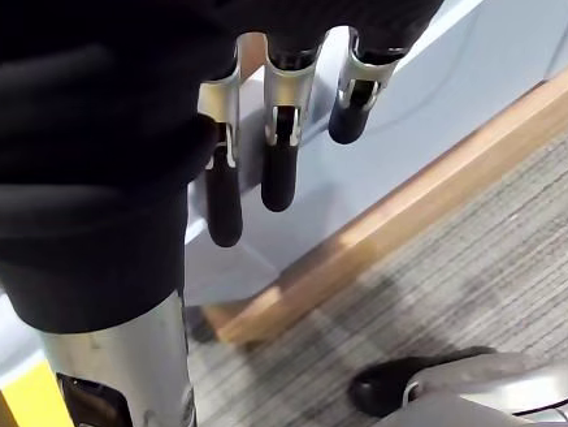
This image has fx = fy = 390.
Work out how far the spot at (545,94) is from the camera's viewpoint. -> Roughly 45 cm
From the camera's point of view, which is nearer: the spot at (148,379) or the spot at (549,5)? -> The spot at (148,379)
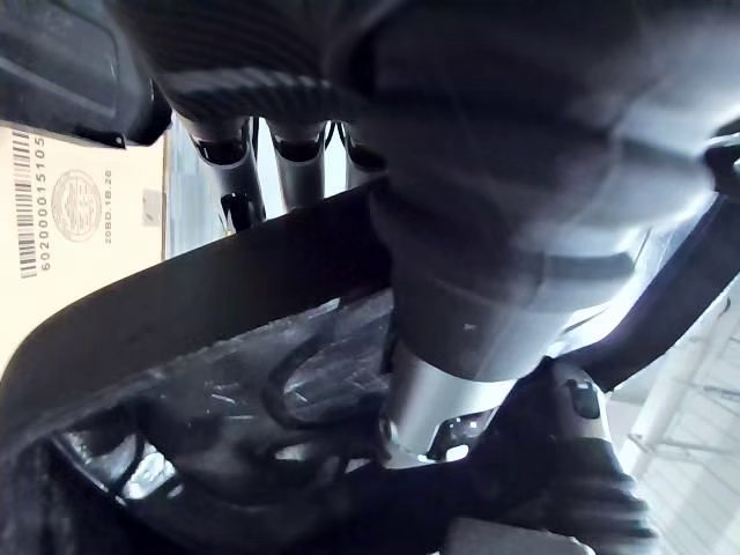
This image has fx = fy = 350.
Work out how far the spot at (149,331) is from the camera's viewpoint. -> Roughly 9 cm
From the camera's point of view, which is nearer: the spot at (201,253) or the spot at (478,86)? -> The spot at (478,86)
